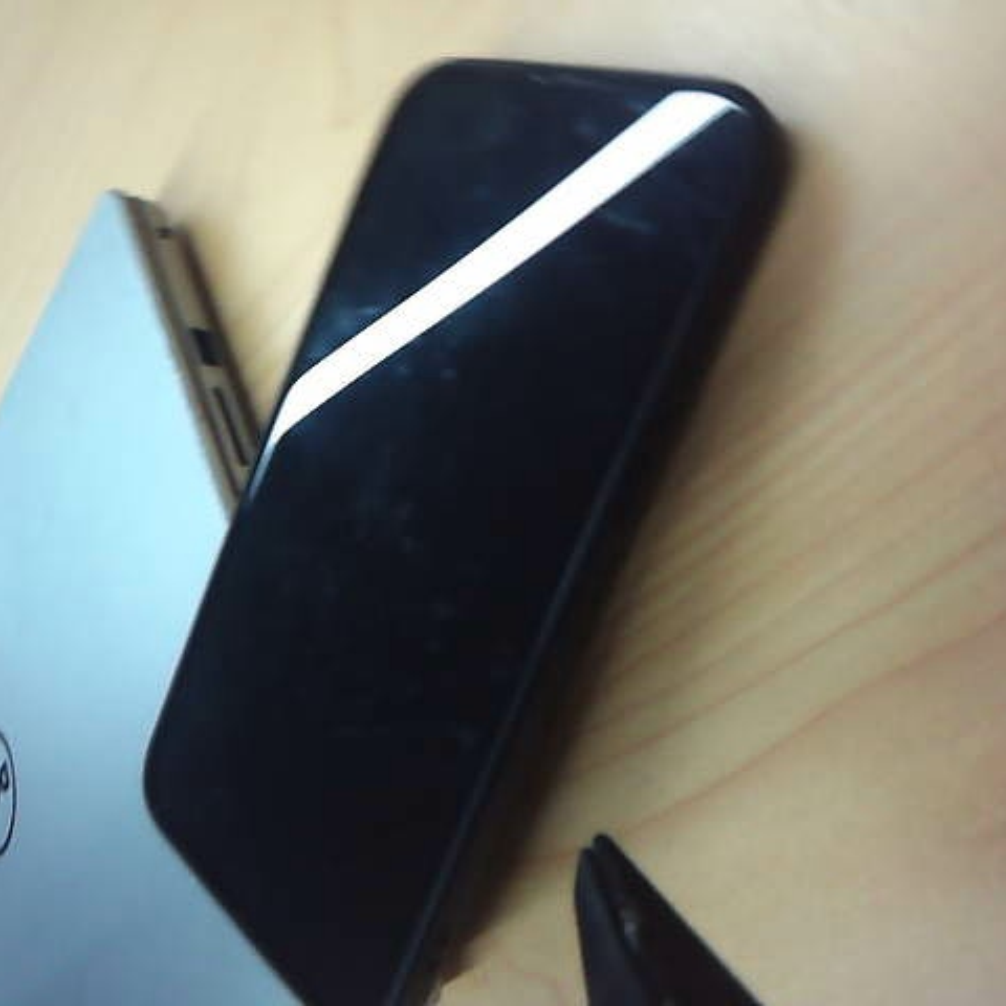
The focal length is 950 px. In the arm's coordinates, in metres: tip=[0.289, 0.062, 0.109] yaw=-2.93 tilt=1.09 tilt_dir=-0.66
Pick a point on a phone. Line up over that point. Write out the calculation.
Phone: at (554, 229)
Where the gripper would land: (709, 822)
Offset right in the picture ~ -0.009 m
Offset up in the picture ~ 0.091 m
Picture right, in the arm's axes = (cos(yaw), sin(yaw)) = (cos(-2.93), sin(-2.93)) = (-0.978, -0.210)
Picture up, in the arm's axes = (-sin(yaw), cos(yaw)) = (0.210, -0.978)
Move = offset right * picture right + offset up * picture up = -0.009 * (-0.978, -0.210) + 0.091 * (0.210, -0.978) = (0.028, -0.087) m
Target = tip + move = (0.289, 0.062) + (0.028, -0.087) = (0.317, -0.025) m
Length of the move = sqrt(0.028**2 + (-0.087)**2) = 0.091 m
Already lined up (within 0.02 m)? 0.091 >= 0.02, so no
